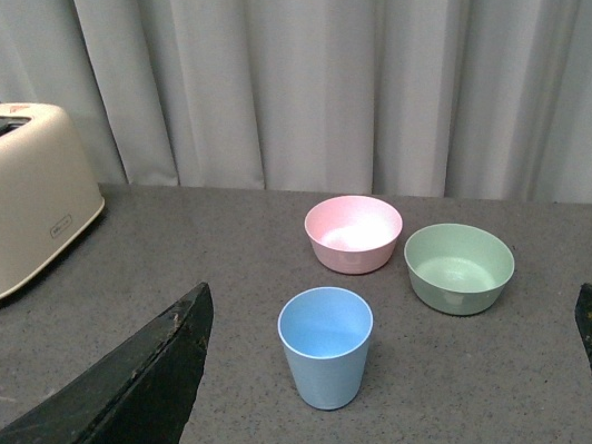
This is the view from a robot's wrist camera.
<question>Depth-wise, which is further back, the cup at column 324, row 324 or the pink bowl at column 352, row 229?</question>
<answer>the pink bowl</answer>
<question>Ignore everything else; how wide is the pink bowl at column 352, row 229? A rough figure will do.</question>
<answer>113 mm</answer>
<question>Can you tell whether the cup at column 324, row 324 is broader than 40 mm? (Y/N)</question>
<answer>Y</answer>
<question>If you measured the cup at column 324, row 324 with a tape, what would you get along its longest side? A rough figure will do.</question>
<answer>100 mm</answer>
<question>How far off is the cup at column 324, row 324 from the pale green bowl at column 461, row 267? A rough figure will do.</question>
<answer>206 mm</answer>
